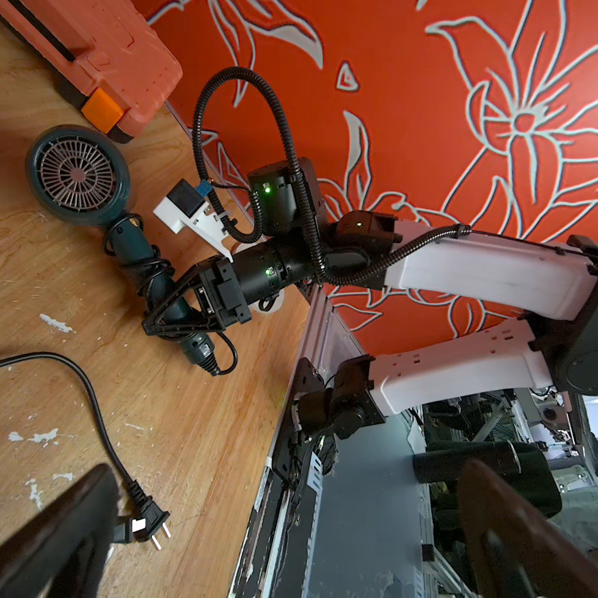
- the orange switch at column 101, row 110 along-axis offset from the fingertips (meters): 0.381
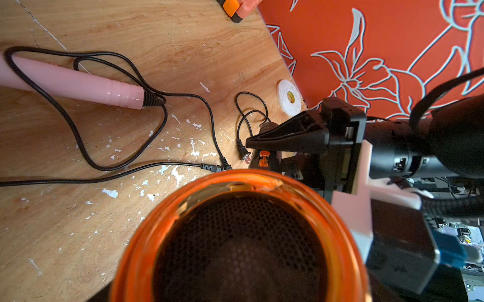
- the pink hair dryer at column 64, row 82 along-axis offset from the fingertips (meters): 0.149
